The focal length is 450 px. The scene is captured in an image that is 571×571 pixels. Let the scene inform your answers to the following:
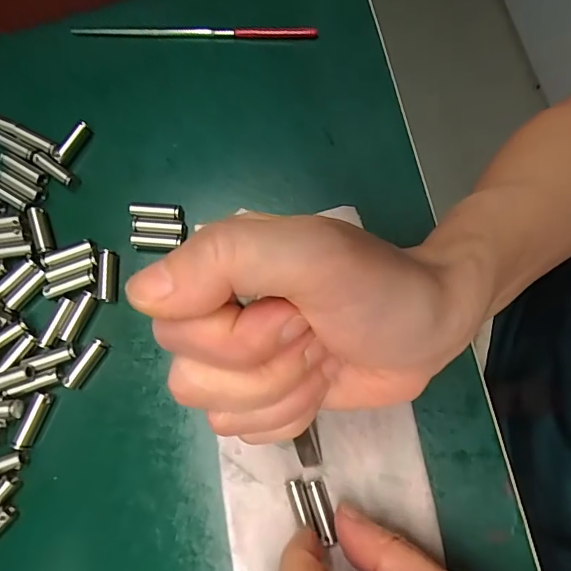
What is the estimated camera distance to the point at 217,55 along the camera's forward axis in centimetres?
25.2

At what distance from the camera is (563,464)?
28.0 cm

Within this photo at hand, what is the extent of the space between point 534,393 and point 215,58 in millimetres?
289

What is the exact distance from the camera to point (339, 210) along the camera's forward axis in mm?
216

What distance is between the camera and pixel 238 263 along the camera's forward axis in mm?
105

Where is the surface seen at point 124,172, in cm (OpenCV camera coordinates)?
(-8.5, -6.0, 23.9)

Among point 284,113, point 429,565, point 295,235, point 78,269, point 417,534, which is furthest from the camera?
point 284,113

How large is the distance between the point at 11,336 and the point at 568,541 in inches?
13.34

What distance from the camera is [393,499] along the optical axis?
187mm

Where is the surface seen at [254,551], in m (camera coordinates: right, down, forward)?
(-0.013, 0.111, 0.187)

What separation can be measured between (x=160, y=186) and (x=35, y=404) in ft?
0.391

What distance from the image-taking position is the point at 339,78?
25.9 cm

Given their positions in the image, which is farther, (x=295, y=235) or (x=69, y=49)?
(x=69, y=49)

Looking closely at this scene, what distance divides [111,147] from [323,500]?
0.665 feet

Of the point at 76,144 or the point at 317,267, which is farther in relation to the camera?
the point at 76,144

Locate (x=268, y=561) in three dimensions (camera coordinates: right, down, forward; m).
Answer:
(-0.007, 0.115, 0.187)

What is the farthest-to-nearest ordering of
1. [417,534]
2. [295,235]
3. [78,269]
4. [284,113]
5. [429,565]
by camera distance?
[284,113] → [78,269] → [417,534] → [429,565] → [295,235]

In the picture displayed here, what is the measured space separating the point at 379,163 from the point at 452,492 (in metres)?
0.164

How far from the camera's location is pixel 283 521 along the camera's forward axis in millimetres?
191

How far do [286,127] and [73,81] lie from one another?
12.0 cm

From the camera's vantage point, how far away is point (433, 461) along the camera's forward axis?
19.5 centimetres

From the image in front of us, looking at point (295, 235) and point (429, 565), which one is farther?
point (429, 565)

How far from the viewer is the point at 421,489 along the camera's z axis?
0.612 feet
